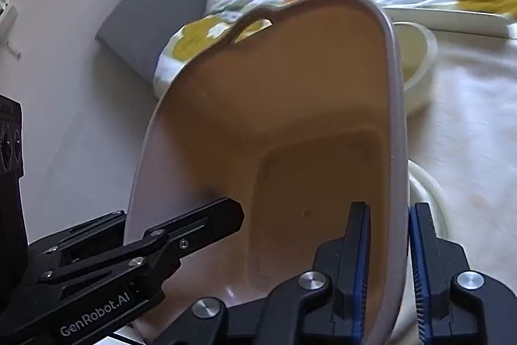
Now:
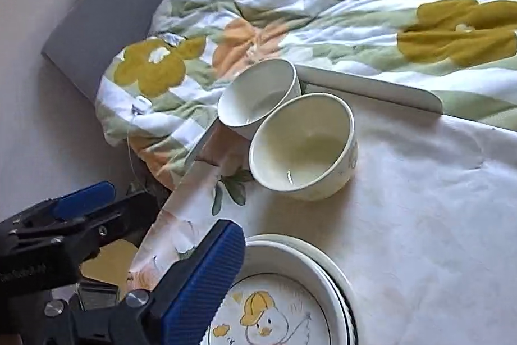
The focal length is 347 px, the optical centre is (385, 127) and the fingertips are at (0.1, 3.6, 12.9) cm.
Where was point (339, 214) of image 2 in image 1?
[421, 133]
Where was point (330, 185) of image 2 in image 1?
[409, 106]
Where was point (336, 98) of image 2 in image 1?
[410, 24]
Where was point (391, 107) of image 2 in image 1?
[460, 36]
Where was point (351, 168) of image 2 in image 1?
[429, 92]
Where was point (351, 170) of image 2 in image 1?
[429, 94]
